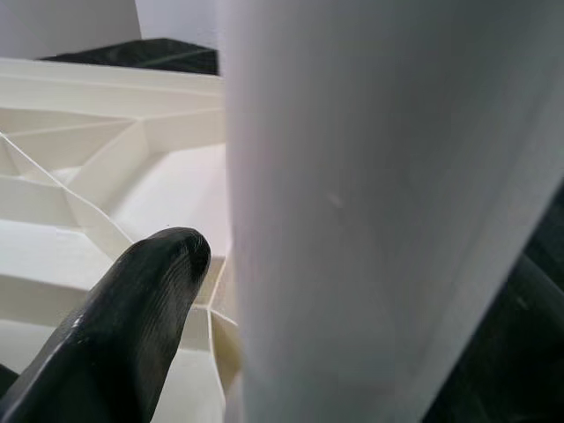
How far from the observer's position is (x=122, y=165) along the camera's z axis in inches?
11.45

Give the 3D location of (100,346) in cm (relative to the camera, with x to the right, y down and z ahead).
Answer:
(-2.9, 2.2, 5.8)

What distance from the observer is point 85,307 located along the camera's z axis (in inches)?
2.45

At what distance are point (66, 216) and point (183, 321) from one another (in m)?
0.197

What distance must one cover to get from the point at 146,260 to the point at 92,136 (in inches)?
10.54

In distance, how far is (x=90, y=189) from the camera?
0.830 feet

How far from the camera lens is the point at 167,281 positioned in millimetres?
74

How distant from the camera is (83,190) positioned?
24.8 cm

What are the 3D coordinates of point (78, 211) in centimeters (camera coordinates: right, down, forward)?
(-13.1, 0.2, 23.0)

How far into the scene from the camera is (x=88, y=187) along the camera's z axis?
25.4cm

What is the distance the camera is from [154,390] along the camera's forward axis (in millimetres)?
68

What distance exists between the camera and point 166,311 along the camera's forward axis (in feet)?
0.239

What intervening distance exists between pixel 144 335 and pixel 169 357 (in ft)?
0.045

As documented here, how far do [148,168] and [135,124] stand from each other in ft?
0.135

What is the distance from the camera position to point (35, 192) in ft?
0.759

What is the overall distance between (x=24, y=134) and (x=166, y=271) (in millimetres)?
280

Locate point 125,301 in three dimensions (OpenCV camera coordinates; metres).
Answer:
(-0.028, 0.017, 0.063)
